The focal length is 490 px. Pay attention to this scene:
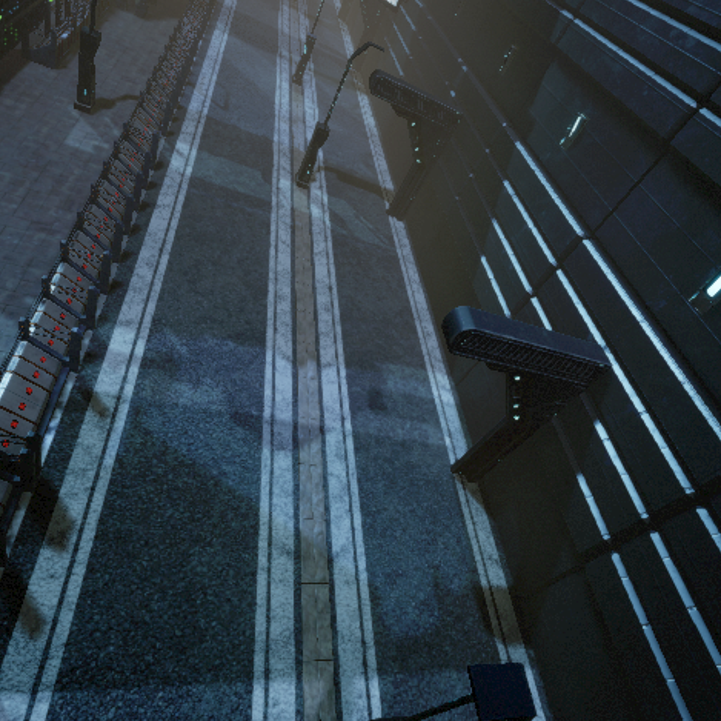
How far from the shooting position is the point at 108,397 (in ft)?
33.7

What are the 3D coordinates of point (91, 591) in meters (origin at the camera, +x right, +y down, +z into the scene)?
(-4.24, 3.62, 8.11)

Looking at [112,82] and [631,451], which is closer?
[631,451]

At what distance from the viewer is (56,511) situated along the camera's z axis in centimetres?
860

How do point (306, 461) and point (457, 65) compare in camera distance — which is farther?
point (457, 65)

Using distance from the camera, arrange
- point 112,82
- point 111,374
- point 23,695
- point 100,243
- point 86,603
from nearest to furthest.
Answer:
1. point 23,695
2. point 86,603
3. point 111,374
4. point 100,243
5. point 112,82

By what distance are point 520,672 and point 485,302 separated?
36.6 ft

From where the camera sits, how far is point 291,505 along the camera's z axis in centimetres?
1048

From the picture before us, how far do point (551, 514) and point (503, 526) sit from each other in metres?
1.60

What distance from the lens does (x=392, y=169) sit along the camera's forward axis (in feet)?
77.6

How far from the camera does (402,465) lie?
12344mm

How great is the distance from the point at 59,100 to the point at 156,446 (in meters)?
13.3

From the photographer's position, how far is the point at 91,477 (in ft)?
30.1

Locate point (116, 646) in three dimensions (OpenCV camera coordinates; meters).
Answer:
(-3.69, 4.30, 7.81)

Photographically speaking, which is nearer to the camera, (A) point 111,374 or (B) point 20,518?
(B) point 20,518

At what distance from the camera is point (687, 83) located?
924 centimetres

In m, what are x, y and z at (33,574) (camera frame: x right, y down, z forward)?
(-5.05, 3.27, 7.94)

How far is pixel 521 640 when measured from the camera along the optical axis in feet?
35.1

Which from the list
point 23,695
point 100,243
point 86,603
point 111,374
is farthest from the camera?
point 100,243

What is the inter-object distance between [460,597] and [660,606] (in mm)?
3936

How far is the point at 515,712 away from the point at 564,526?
7273 millimetres

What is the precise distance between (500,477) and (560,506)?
7.30 feet

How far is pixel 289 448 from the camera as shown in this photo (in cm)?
1133
